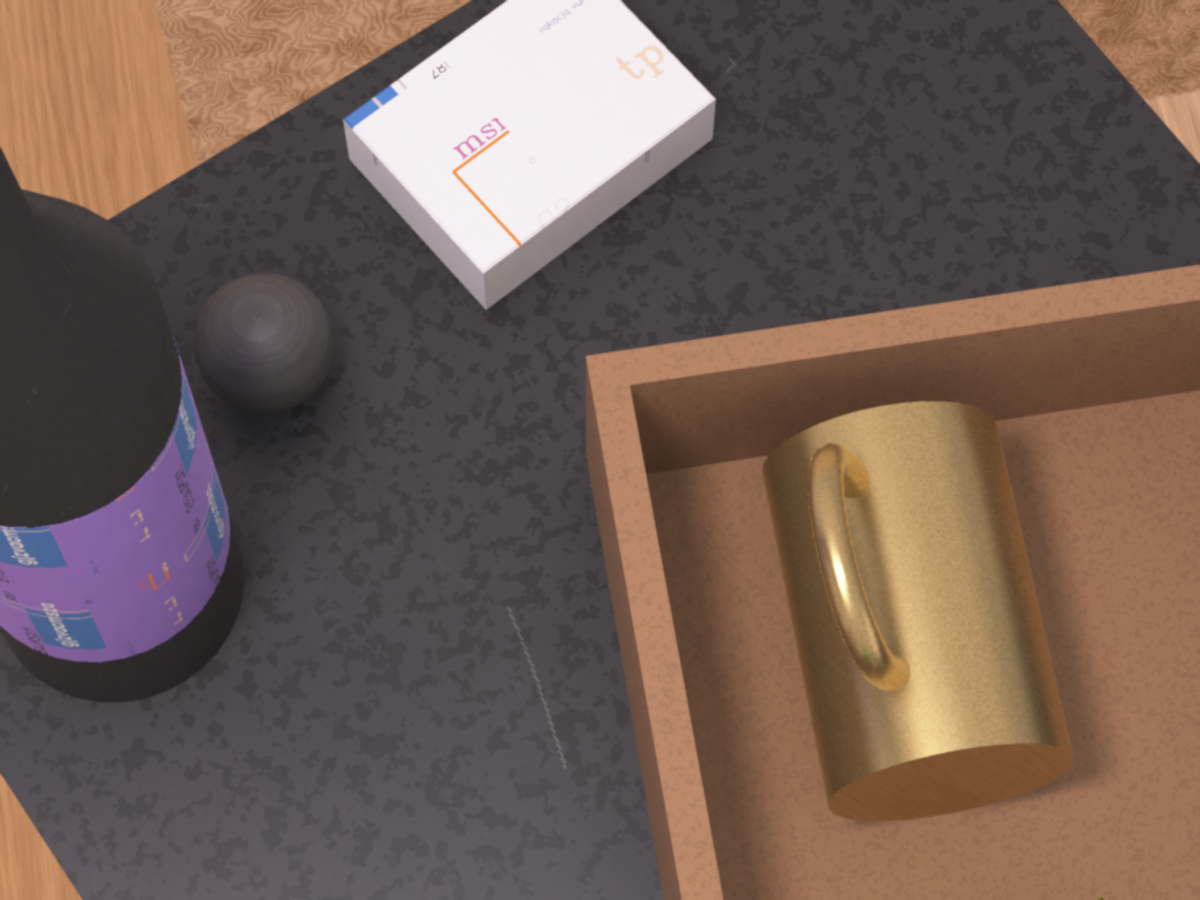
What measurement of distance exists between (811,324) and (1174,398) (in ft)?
0.454

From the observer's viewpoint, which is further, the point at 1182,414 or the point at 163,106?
the point at 163,106

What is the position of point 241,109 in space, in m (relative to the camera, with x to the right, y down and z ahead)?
(-0.172, -0.163, 1.431)

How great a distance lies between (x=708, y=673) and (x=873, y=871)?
77 mm

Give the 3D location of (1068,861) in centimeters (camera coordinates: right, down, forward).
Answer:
(13.7, 12.0, 87.3)

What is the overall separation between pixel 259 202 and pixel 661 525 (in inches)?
6.66

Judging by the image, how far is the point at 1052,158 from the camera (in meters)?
0.962

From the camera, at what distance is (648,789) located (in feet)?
2.841

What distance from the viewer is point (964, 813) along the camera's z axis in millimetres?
879

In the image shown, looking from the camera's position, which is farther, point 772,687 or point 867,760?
point 772,687

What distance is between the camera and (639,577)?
82.9 cm

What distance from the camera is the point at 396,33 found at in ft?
4.568

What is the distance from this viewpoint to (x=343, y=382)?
0.932 metres

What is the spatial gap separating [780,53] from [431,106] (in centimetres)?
12.1

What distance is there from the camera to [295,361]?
2.942 feet

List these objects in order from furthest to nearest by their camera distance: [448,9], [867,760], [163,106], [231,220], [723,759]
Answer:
[163,106], [448,9], [231,220], [723,759], [867,760]

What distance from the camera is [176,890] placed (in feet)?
2.862
